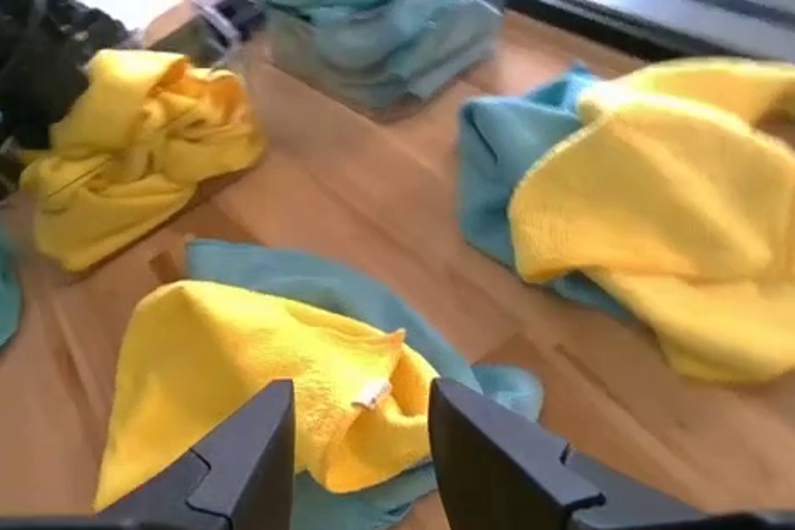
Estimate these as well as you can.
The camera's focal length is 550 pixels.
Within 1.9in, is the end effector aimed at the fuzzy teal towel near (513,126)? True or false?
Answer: False.
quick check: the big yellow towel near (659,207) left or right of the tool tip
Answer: For the big yellow towel near (659,207), it's right.
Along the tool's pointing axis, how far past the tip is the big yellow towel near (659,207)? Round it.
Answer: 20cm in the pointing direction.
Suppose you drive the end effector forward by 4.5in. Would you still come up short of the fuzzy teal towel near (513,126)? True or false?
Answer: True.
